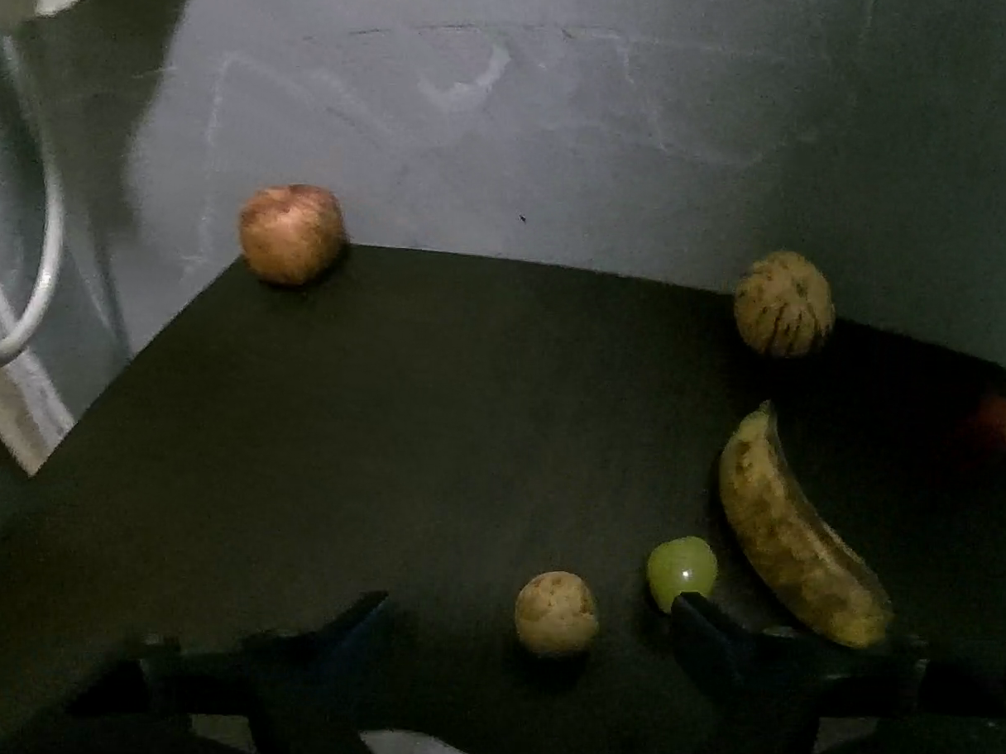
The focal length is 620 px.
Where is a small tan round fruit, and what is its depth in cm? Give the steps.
Location: (558, 613)
Edge pixels: (549, 571), (561, 659)
Size in pixels = √((561 - 549)² + (659 - 571)²) = 89 px
Real size ≈ 2.7 cm
Depth = focal length · real size / size in pixels = 620 · 2.7 / 89 = 18.8 cm
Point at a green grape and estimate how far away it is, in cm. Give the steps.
Location: (682, 565)
Edge pixels: (647, 586), (716, 558)
Size in pixels = √((716 - 647)² + (586 - 558)²) = 74 px
Real size ≈ 2.5 cm
Depth = focal length · real size / size in pixels = 620 · 2.5 / 74 = 20.9 cm
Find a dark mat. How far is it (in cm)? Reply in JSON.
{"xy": [404, 419], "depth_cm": 26.9}
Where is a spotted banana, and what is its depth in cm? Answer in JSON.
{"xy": [793, 535], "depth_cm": 19.3}
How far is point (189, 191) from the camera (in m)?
0.38
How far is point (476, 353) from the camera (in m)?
0.30
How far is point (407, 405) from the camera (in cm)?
27.4
